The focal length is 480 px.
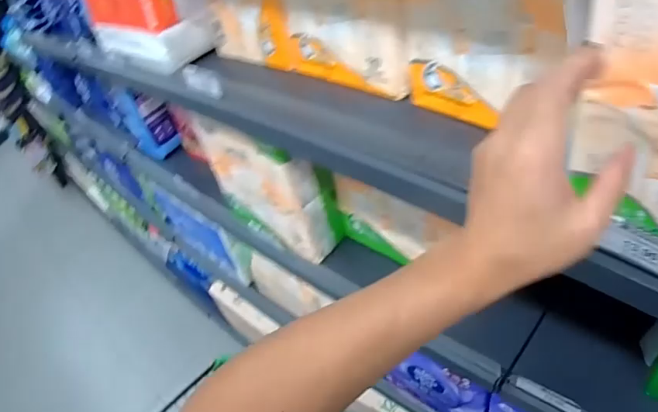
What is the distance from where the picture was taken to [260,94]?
68.0 centimetres

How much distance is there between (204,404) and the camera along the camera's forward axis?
0.932 feet

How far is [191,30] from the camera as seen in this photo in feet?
2.565

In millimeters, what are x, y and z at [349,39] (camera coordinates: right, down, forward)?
(20, -214, 589)

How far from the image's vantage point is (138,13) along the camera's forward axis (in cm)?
76.2

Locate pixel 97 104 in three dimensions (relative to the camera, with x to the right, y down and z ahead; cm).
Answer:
(-85.8, -38.4, 157.6)

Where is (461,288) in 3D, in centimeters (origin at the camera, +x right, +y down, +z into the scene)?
(7.3, 4.6, 25.3)

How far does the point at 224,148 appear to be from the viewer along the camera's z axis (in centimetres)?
83.2

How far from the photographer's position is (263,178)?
81.1 centimetres

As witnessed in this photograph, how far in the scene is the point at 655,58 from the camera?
0.818 ft

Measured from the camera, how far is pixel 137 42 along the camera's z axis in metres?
0.834

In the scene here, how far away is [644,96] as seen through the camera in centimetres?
27.0
